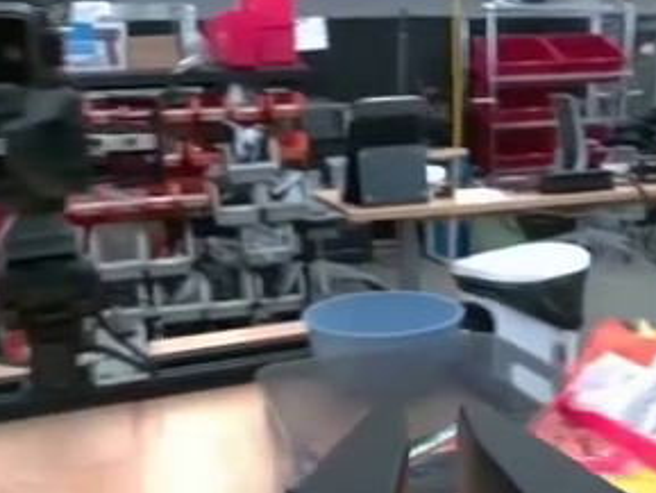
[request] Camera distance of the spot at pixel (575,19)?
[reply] Approximately 5018 millimetres.
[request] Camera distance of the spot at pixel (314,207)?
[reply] Approximately 2393 millimetres.
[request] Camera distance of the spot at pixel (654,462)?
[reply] Approximately 325 millimetres.
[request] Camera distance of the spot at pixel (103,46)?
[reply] Approximately 2254 millimetres.
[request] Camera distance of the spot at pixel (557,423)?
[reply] Approximately 380 millimetres.
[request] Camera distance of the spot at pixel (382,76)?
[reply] Approximately 4804 millimetres.
